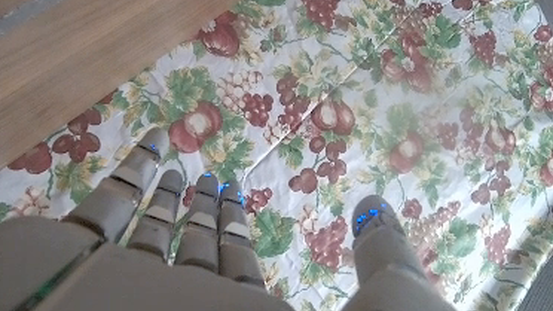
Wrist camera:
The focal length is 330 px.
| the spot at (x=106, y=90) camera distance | 45.9 centimeters |
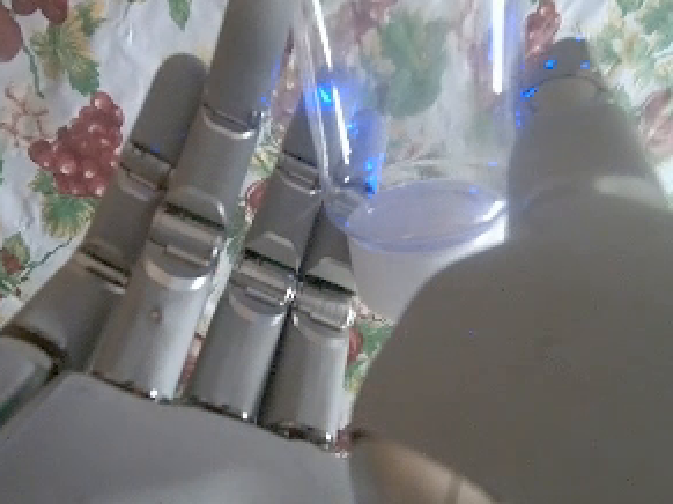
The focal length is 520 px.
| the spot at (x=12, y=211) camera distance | 44.5 centimeters |
